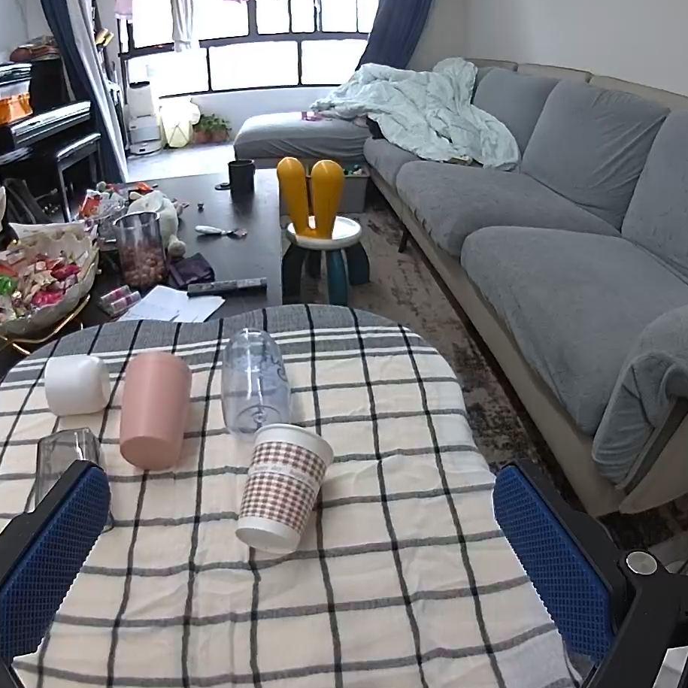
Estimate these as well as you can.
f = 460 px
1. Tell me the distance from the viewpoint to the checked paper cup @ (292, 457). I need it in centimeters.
36.7 cm
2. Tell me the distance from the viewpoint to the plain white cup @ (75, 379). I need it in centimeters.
46.2 cm
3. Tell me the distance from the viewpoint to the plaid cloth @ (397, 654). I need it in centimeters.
27.4 cm
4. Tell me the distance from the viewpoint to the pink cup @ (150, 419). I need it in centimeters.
41.1 cm
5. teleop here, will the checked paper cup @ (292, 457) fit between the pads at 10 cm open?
yes
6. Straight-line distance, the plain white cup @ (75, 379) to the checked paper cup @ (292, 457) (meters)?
0.262 m
